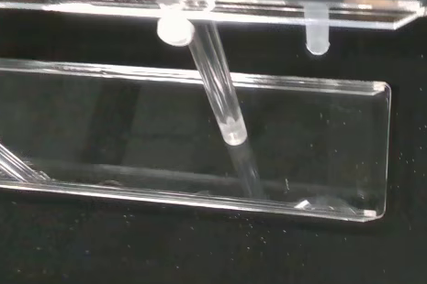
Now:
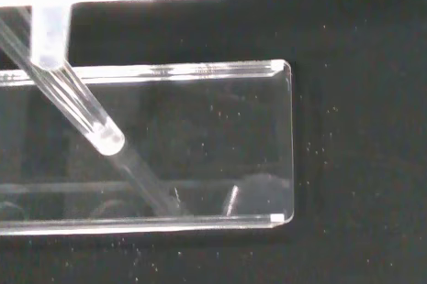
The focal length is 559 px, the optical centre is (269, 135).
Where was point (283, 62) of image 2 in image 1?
[384, 84]
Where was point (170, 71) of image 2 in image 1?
[286, 82]
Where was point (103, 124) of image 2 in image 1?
[235, 119]
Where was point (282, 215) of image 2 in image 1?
[374, 212]
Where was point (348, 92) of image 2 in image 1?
out of view
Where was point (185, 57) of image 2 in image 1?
[300, 71]
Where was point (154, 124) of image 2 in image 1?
[271, 124]
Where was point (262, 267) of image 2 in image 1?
[354, 251]
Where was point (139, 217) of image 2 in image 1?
[253, 198]
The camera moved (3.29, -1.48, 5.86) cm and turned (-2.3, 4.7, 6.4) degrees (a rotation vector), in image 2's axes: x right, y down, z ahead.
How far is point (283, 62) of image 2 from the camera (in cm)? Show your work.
Match in image 1: (384, 84)
Lens distortion: small
Without the rotation = (384, 84) rotated by (2.3, -4.7, -6.4) degrees = (330, 52)
Disparity in x = 330 - 283 = 47 px
Pixels from centre = 330 - 269 = 61 px
Depth = (focal length · move right - pixels from centre · move ahead) / disparity = (559 · 3.29 - 61 · 5.86) / 47 = (1839.11 - 357.46) / 47 = 1481.65 / 47 = 31.5 cm
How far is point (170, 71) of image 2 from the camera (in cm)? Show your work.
Match in image 1: (286, 82)
Lens distortion: small
Without the rotation = (286, 82) rotated by (2.3, -4.7, -6.4) degrees = (233, 60)
Disparity in x = 233 - 170 = 63 px
Pixels from centre = 233 - 269 = -36 px
Depth = (focal length · move right - pixels from centre · move ahead) / disparity = (559 · 3.29 - (-36) · 5.86) / 63 = (1839.11 - (-210.96)) / 63 = 2050.07 / 63 = 32.5 cm
